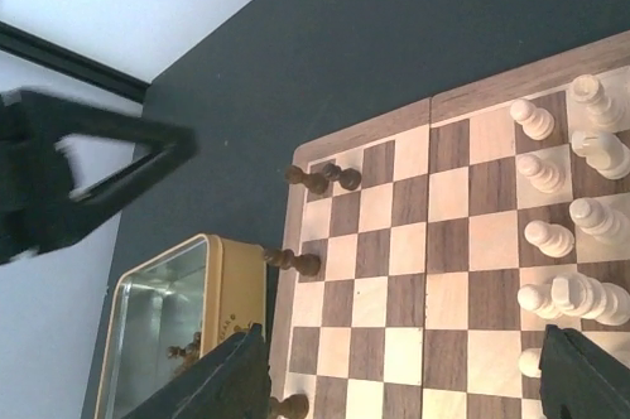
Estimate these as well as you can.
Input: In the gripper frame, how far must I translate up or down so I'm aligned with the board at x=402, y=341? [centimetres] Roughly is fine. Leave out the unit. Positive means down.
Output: 13
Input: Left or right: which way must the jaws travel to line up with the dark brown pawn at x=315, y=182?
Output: left
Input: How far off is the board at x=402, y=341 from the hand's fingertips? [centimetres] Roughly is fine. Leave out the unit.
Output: 20
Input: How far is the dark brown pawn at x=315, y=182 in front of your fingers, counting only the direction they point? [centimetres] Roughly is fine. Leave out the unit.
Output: 25
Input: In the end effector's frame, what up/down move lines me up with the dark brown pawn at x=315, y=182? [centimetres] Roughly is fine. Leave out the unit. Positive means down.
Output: 9
